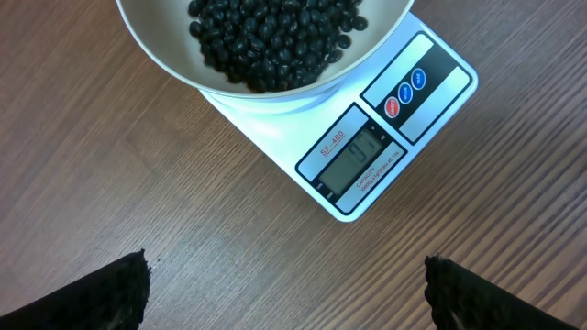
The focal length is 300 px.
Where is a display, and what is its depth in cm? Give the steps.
Pixel: (358, 155)
Endpoints: (328, 187), (373, 136)
Apparent size = sqrt((373 - 328)^2 + (187 - 136)^2) = 68 px
True size ≈ 5.1 cm
Depth = focal length * true size / apparent size = 300 * 5.1 / 68 = 22.5 cm
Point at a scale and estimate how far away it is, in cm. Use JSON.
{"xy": [343, 143], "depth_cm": 22.3}
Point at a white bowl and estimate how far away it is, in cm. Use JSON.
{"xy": [158, 19], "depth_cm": 18.6}
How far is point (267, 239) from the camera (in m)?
0.246
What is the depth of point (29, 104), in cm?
27.5
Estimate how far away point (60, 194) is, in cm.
26.7
